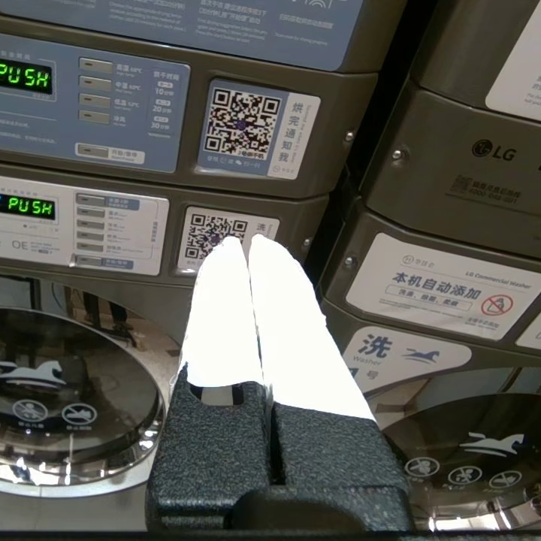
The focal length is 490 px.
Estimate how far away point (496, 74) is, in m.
0.400
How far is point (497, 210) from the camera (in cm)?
47.7
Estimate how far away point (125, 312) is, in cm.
61.5
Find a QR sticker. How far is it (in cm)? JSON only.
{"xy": [243, 113], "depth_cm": 44.2}
